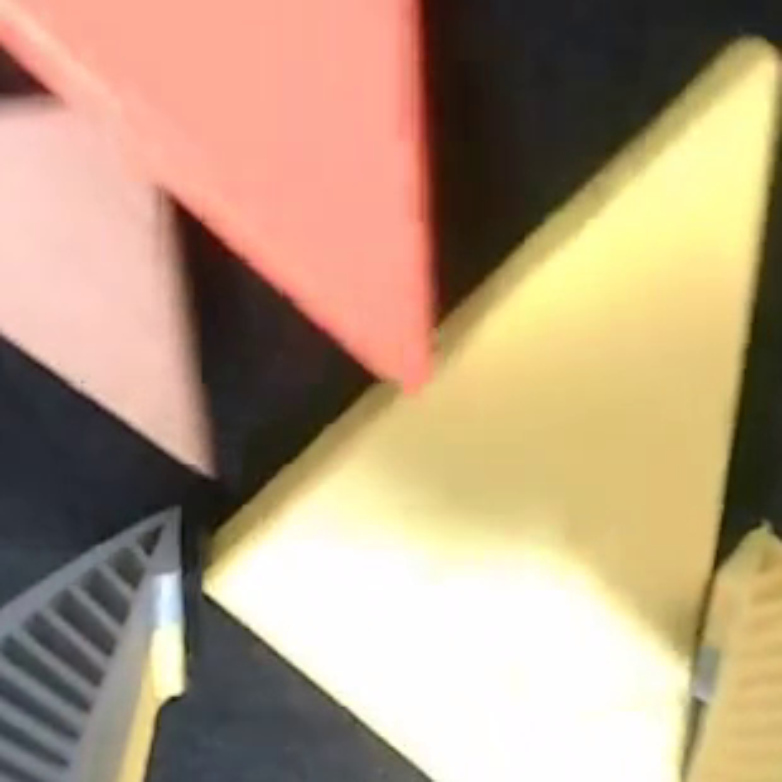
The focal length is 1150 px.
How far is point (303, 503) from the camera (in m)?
0.109
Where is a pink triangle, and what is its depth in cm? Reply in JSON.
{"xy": [6, 200], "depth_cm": 9.6}
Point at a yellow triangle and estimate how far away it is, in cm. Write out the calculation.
Pixel: (480, 561)
Edge pixels: (329, 433), (720, 493)
Size in the image = √((720 − 329)² + (493 − 433)²) = 396 px
Actual size ≈ 3.7 cm
Distance = focal length × actual size / size in the image = 1150 × 3.7 / 396 = 10.7 cm
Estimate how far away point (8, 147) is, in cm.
9.5
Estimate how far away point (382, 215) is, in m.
0.090
